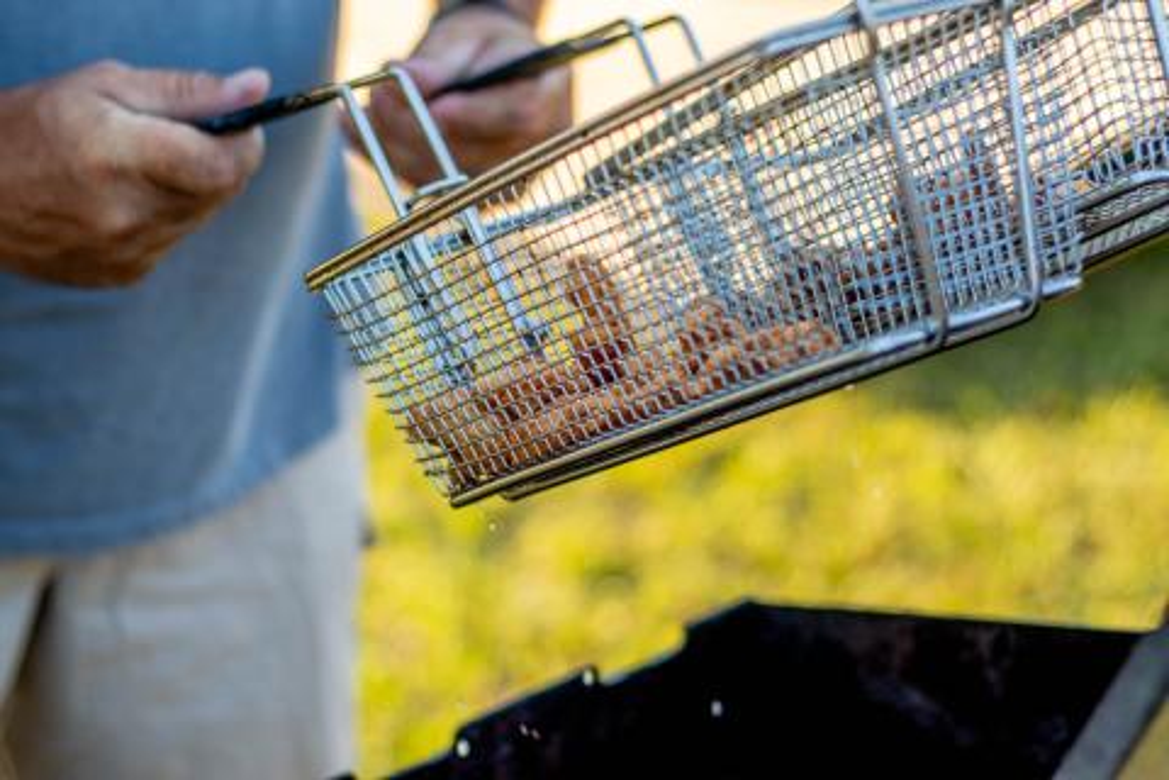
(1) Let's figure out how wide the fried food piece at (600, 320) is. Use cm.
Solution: 2.7cm
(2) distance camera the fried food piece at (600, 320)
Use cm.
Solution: 117.4cm
